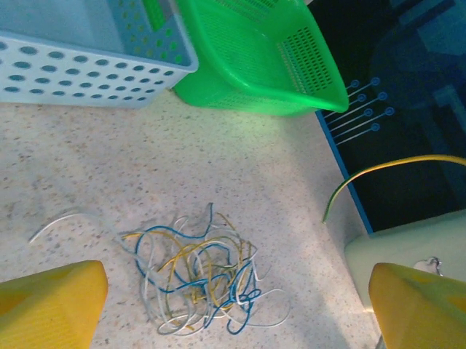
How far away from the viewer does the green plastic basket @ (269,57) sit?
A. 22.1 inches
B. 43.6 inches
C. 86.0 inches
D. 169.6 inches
A
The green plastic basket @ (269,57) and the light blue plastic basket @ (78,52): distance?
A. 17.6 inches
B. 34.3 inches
A
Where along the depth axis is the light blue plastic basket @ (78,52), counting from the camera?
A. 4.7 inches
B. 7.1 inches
B
